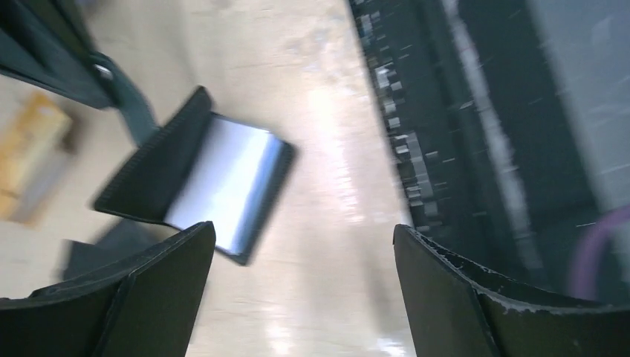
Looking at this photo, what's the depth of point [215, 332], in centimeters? 25.4 cm.
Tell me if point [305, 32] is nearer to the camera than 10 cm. No.
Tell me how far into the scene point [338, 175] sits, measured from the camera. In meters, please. 0.244 m.
